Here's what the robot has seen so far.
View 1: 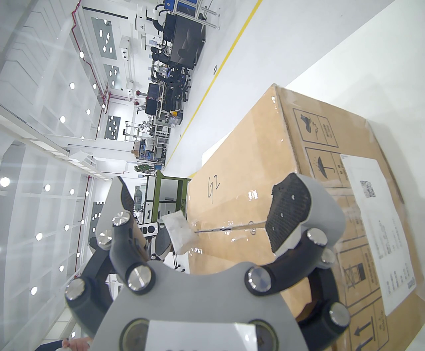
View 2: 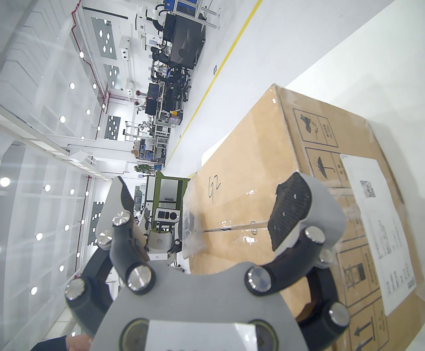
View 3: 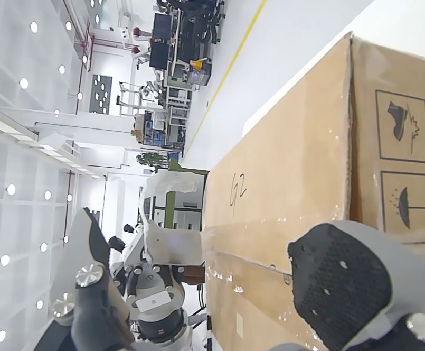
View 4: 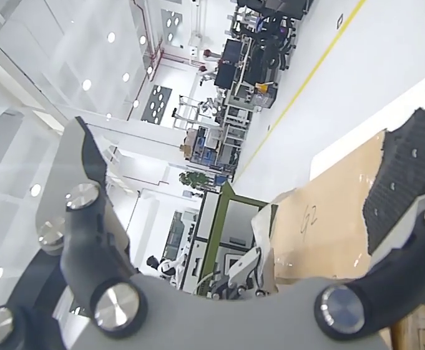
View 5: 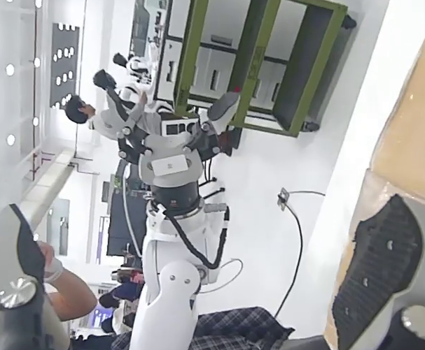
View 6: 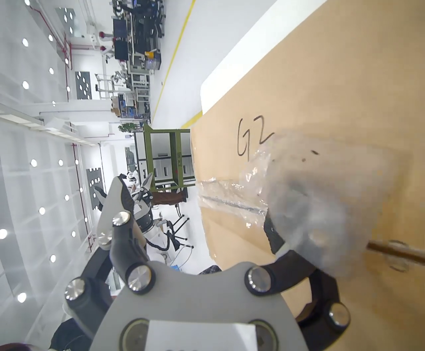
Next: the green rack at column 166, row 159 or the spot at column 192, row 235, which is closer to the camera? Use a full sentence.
In the comparison between the green rack at column 166, row 159 and the spot at column 192, row 235, the closer to the camera is the green rack at column 166, row 159.
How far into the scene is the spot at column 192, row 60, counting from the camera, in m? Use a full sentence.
Relative to the camera, the spot at column 192, row 60 sits at a depth of 1.95 m.
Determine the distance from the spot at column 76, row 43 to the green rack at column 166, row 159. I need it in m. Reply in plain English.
Straight-line distance, the spot at column 76, row 43 to the green rack at column 166, row 159: 6.44 m.
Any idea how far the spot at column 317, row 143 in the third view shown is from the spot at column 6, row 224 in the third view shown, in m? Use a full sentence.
The distance from the spot at column 317, row 143 in the third view shown to the spot at column 6, row 224 in the third view shown is 6.32 m.
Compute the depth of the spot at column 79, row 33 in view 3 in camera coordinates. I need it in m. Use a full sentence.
From where the picture was taken, the spot at column 79, row 33 in view 3 is about 5.99 m away.
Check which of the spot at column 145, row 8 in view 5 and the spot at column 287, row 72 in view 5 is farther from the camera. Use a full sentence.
Between the spot at column 145, row 8 in view 5 and the spot at column 287, row 72 in view 5, the more distant from the lens is the spot at column 145, row 8 in view 5.
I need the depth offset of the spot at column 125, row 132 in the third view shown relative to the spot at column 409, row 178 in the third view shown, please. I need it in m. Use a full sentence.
From the viewpoint, the spot at column 125, row 132 in the third view shown is farther than the spot at column 409, row 178 in the third view shown by approximately 5.51 m.
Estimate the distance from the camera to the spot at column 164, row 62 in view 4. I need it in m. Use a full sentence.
The camera sees the spot at column 164, row 62 in view 4 at a depth of 6.07 m.
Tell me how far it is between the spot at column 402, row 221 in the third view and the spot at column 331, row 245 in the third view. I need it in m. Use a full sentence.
Measured in 3D, the distance from the spot at column 402, row 221 in the third view to the spot at column 331, row 245 in the third view is 0.05 m.
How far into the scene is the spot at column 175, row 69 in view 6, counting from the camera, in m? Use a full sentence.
The distance from the camera to the spot at column 175, row 69 in view 6 comes out to 2.52 m.
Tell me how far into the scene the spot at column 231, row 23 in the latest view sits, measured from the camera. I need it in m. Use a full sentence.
Along the camera's viewing axis, the spot at column 231, row 23 in the latest view is 1.25 m out.
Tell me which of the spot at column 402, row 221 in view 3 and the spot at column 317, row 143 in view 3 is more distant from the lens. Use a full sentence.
Of the two, the spot at column 402, row 221 in view 3 and the spot at column 317, row 143 in view 3, the farther is the spot at column 317, row 143 in view 3.
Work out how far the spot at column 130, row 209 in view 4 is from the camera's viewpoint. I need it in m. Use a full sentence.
The distance from the camera to the spot at column 130, row 209 in view 4 comes out to 6.87 m.
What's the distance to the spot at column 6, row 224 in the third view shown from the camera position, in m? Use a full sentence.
In camera coordinates, the spot at column 6, row 224 in the third view shown has a depth of 4.87 m.
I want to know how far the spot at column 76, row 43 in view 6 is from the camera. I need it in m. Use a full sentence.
The range from the camera to the spot at column 76, row 43 in view 6 is 4.83 m.
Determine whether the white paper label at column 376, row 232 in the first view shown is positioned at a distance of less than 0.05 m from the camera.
no
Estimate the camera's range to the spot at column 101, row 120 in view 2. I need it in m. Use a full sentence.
Looking through the camera, the spot at column 101, row 120 in view 2 is about 5.63 m away.
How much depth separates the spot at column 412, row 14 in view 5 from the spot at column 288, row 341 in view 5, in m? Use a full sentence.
Measured from the camera, the spot at column 288, row 341 in view 5 sits behind the spot at column 412, row 14 in view 5 by 0.42 m.
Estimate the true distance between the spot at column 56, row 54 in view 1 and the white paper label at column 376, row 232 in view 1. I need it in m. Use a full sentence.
Measured in 3D, the distance from the spot at column 56, row 54 in view 1 to the white paper label at column 376, row 232 in view 1 is 6.12 m.
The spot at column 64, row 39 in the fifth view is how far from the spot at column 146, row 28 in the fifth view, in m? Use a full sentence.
Taking depth into account, the spot at column 146, row 28 in the fifth view and the spot at column 64, row 39 in the fifth view are 1.58 m apart.
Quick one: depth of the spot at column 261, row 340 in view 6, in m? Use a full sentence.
The distance between the lens and the spot at column 261, row 340 in view 6 is 0.04 m.
